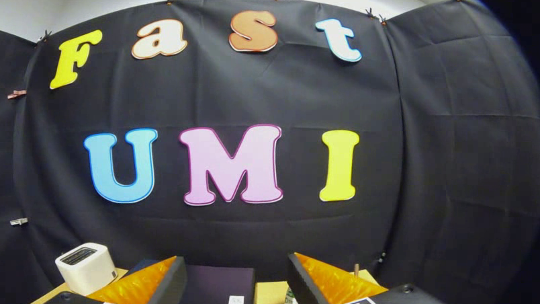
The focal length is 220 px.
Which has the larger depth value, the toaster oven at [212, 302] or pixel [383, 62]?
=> Pixel [383, 62], I'd say.
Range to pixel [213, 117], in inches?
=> Close to 29.7 inches.
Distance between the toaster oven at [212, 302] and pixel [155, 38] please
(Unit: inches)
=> Looks like 40.2 inches.
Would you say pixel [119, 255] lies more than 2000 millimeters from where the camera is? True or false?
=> False
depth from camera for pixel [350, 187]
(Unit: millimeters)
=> Estimated at 849 millimeters.
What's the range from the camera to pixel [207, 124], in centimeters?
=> Close to 75.2 centimeters.
